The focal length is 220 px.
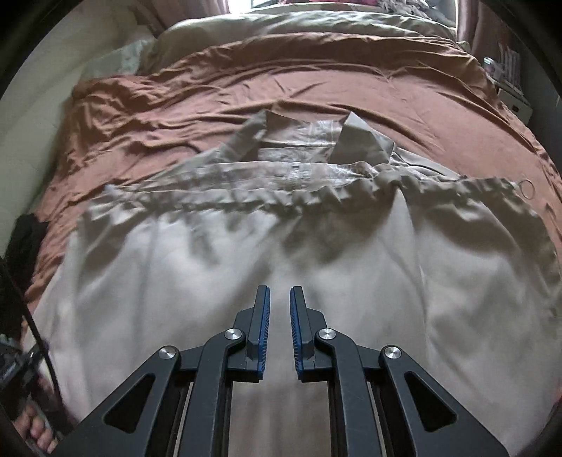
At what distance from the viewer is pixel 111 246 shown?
0.206 metres

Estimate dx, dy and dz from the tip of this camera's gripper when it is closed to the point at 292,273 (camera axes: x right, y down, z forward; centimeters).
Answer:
(0.8, -1.1, 2.9)

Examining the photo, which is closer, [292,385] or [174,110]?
[292,385]

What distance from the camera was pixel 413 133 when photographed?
0.812 feet

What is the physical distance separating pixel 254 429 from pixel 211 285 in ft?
0.345

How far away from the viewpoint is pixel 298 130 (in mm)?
265

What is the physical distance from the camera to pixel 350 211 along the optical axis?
0.167 metres

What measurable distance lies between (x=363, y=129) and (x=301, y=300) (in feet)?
0.633

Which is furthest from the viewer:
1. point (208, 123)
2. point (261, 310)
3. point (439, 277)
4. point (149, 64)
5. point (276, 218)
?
point (149, 64)

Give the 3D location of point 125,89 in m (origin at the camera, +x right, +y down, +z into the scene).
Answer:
(-0.540, -0.517, 0.517)

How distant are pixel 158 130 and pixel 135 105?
303 millimetres

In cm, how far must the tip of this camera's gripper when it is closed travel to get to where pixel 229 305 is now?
3.9

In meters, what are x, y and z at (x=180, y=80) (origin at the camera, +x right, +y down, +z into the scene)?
(-0.308, -0.488, 0.527)

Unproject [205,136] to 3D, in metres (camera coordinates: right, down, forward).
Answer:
(-0.114, -0.156, 0.315)

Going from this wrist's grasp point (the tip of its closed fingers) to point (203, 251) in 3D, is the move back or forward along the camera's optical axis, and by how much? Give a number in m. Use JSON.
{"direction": "forward", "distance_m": 0.045}

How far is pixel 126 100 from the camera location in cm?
51.8

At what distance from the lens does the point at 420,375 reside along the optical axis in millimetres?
52

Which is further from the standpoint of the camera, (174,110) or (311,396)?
(174,110)

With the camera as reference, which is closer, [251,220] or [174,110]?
[251,220]

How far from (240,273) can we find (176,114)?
44.3cm

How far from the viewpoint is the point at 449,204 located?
0.149 metres

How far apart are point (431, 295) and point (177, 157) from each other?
354 millimetres

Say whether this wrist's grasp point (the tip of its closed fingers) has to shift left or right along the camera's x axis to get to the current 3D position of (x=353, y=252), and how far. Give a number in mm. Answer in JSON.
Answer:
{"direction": "right", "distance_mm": 52}

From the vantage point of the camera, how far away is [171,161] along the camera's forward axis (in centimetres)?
29.9

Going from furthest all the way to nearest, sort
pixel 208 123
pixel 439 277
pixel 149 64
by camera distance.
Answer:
pixel 149 64 > pixel 208 123 > pixel 439 277

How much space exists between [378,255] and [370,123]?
217 mm

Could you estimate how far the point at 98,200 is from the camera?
9.10 inches
